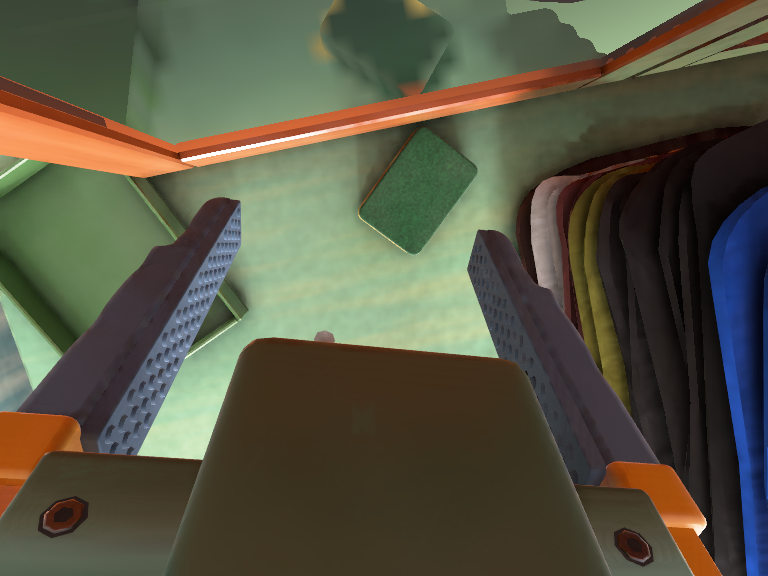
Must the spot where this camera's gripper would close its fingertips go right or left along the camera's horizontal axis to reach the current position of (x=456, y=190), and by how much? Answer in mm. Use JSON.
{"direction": "right", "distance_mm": 71}

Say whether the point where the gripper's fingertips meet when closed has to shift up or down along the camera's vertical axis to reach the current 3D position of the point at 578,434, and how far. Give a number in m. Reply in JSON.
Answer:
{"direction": "down", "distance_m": 0.046}

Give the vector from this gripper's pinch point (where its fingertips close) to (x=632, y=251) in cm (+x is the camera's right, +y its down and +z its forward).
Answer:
(15.3, -0.3, 11.0)

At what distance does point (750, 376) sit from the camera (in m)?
0.21

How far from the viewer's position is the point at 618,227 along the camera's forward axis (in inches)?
12.32

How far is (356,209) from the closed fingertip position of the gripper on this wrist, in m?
0.27

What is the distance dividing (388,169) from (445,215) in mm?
63

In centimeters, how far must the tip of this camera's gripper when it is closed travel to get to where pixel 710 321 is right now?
18.5

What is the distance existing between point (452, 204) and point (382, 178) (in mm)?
64

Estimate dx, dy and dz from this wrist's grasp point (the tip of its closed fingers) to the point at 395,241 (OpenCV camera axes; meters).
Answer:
(0.019, -0.022, 0.243)

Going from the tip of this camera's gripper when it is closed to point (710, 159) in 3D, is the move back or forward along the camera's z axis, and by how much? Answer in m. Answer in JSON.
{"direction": "forward", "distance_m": 0.060}

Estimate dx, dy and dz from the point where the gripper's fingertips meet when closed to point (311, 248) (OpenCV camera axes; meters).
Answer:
(-0.058, -0.018, 0.269)

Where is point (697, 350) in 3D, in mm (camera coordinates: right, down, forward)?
(165, 33, 251)

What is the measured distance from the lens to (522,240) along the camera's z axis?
1.429 ft

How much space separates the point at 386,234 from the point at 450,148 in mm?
90

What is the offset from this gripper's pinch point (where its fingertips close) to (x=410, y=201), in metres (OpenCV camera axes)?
(0.031, -0.056, 0.239)

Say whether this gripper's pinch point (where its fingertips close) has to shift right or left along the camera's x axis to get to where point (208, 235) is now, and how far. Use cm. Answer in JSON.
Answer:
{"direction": "left", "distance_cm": 4.1}

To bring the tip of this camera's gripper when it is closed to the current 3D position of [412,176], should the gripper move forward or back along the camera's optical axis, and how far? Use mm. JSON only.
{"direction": "forward", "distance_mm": 236}

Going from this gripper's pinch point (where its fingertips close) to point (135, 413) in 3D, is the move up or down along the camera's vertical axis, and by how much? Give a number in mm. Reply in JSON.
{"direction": "down", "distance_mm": 41}

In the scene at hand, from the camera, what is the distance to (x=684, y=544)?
0.07m
